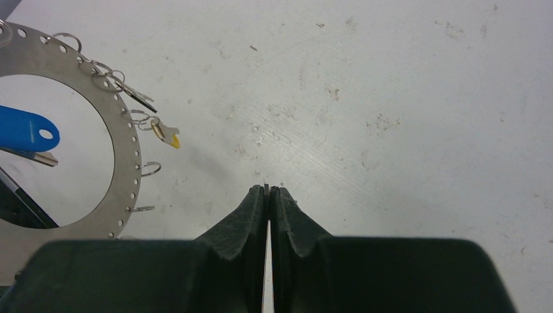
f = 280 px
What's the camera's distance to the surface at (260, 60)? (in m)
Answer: roughly 0.371 m
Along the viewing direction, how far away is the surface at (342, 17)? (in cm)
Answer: roughly 36.4 cm
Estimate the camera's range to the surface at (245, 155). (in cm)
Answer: roughly 35.0 cm
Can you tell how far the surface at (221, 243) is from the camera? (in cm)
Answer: roughly 7.5 cm
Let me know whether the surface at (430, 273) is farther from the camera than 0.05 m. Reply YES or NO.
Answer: NO
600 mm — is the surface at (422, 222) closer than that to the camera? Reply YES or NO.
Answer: YES
